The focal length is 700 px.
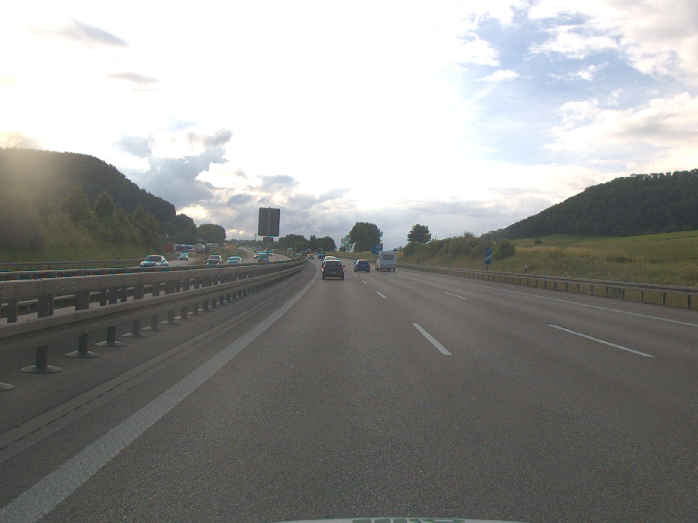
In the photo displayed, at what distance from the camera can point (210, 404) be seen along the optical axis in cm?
743

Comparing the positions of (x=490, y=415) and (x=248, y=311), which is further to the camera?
(x=248, y=311)

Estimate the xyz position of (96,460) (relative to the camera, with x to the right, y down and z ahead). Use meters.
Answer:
(-1.88, 1.41, 5.31)

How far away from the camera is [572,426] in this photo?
21.0ft

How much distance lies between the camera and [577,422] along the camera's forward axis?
6.60m

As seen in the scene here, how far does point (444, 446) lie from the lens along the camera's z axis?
5784 mm

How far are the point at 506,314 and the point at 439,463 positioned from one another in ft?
50.3

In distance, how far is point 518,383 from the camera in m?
8.87

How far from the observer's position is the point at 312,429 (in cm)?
635

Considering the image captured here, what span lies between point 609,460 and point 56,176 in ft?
272

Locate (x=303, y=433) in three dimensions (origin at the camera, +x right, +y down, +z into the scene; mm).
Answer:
(-396, 1443, 6221)

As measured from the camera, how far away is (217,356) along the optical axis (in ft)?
35.7

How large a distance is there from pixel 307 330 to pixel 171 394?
296 inches

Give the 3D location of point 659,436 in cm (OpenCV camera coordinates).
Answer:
(274, 148, 613)

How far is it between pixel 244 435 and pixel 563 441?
8.97 ft

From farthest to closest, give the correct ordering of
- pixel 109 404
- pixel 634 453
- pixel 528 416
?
pixel 109 404, pixel 528 416, pixel 634 453

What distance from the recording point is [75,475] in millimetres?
4957

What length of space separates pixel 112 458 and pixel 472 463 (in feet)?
8.87

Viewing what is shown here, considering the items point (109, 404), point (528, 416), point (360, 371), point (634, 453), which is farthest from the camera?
point (360, 371)

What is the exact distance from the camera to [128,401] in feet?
24.6

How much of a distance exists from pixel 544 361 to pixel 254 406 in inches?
202

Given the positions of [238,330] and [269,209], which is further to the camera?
[269,209]

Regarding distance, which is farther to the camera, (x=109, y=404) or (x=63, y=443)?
(x=109, y=404)
